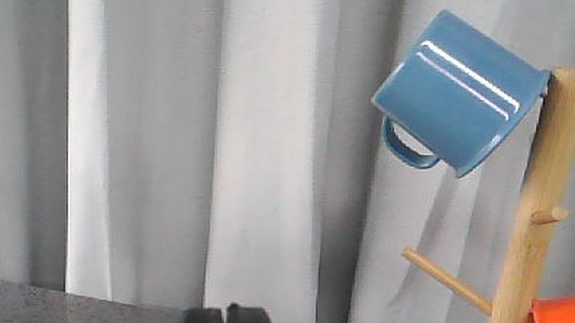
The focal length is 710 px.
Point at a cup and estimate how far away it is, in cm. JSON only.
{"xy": [459, 91], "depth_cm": 37.2}
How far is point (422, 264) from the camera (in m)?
0.443
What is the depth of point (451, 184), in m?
0.552
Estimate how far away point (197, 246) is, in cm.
66.5
